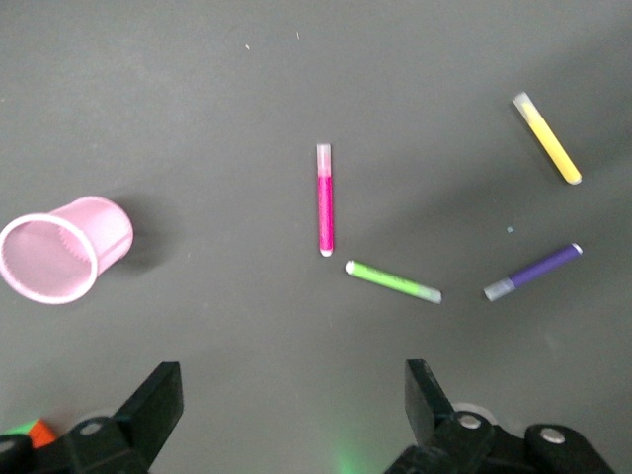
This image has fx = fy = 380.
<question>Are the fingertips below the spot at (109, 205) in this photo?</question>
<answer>Yes.</answer>
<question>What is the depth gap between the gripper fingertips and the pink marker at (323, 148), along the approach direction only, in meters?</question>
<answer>Approximately 0.286 m.</answer>
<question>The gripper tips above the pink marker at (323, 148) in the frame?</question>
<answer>No.</answer>
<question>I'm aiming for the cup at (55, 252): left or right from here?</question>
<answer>Left, no doubt.</answer>
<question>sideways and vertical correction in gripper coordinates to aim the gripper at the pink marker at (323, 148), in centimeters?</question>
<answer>Shift 1.5 cm to the right and 14.3 cm up.</answer>
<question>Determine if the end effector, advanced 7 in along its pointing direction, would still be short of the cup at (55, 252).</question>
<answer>Yes</answer>
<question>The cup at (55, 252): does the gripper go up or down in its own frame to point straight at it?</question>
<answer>To aim directly at the cup at (55, 252), the end effector must shift, in its own frame, up.</answer>
